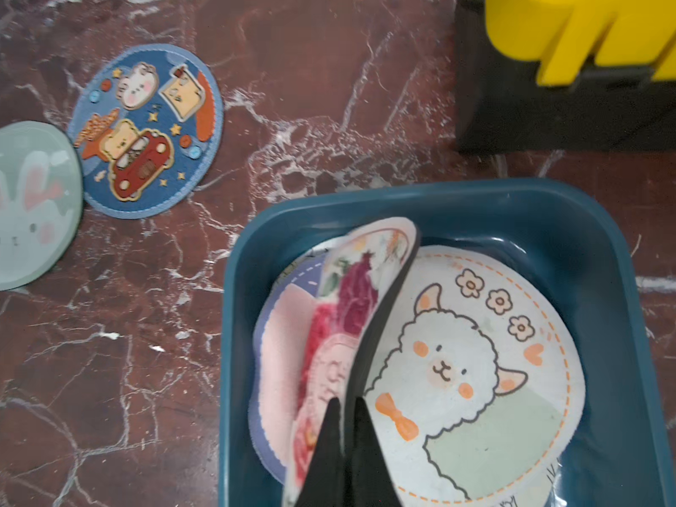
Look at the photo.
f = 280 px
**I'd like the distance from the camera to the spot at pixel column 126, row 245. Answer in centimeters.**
29.5 cm

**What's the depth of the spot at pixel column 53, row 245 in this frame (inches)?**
12.1 in

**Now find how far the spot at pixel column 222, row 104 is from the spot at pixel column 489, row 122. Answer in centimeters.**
25.4 cm

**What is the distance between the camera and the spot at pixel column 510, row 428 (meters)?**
0.198 m

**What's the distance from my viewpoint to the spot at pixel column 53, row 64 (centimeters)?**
33.9 cm

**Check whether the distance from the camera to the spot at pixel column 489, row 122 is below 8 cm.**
no

